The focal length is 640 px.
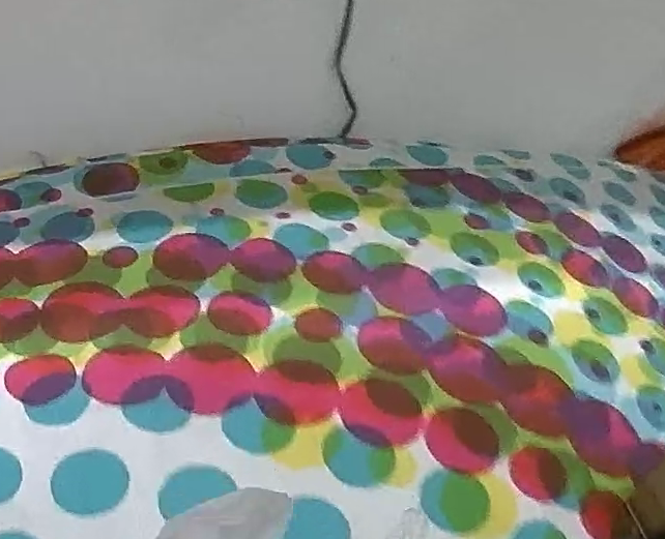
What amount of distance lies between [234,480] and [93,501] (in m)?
0.04

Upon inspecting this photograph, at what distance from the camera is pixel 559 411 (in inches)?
9.16

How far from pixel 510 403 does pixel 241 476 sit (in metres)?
0.11

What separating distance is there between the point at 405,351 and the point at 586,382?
80 millimetres

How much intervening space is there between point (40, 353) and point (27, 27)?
16.3 cm

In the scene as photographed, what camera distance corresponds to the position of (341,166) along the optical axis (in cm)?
33.7

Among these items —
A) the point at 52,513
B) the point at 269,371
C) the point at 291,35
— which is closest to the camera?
the point at 52,513

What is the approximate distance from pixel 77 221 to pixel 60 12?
0.10m

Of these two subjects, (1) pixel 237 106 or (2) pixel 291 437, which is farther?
(1) pixel 237 106

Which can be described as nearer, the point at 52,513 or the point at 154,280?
the point at 52,513

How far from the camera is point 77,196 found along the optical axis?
292 millimetres

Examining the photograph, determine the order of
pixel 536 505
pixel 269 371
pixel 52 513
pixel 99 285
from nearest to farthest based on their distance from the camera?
pixel 52 513, pixel 536 505, pixel 269 371, pixel 99 285

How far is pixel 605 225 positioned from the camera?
0.35m

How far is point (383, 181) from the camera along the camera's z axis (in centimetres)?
33.4

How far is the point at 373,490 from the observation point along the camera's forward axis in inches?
7.56

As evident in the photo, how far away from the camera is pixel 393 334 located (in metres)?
0.25

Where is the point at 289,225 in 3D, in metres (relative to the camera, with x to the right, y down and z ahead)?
(-0.019, -0.020, 0.291)

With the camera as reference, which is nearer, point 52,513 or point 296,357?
point 52,513

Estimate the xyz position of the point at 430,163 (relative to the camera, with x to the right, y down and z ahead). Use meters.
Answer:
(0.057, -0.061, 0.356)

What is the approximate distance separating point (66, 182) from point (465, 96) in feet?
0.75

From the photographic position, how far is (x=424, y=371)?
0.23 m

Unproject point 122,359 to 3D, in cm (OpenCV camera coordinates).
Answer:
(-7.4, 3.1, 21.6)

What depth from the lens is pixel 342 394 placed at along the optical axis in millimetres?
220
